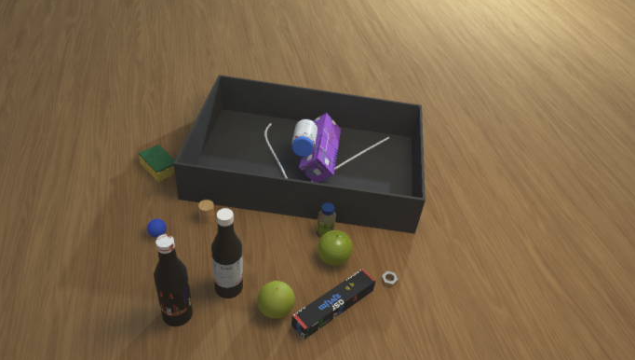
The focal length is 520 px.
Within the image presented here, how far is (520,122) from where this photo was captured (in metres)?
1.710

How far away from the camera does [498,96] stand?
1.817 m

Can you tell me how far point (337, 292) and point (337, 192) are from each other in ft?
0.807

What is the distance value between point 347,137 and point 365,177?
0.178m

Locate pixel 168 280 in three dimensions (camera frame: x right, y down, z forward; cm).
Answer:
(-27.1, 18.3, 97.7)

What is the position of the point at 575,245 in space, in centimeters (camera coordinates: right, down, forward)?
(67.0, 17.0, 132.3)

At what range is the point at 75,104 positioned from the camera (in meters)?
1.578

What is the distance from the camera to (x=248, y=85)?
1.547 metres

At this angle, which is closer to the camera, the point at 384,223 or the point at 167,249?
the point at 167,249

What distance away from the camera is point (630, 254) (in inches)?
51.82

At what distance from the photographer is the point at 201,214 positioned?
4.136 ft

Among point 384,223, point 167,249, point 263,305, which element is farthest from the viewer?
point 384,223

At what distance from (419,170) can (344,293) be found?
1.332ft

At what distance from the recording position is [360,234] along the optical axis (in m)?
1.294

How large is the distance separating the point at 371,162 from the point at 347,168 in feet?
0.254

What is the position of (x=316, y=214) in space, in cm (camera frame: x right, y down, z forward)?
(-0.3, 8.7, 130.8)

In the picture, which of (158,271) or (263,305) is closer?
(158,271)

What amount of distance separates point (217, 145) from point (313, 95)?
12.32 inches

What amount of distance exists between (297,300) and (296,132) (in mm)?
448

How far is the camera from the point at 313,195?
126.3cm

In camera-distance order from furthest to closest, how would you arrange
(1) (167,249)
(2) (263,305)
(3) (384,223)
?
(3) (384,223)
(2) (263,305)
(1) (167,249)

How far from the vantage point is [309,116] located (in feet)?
5.224
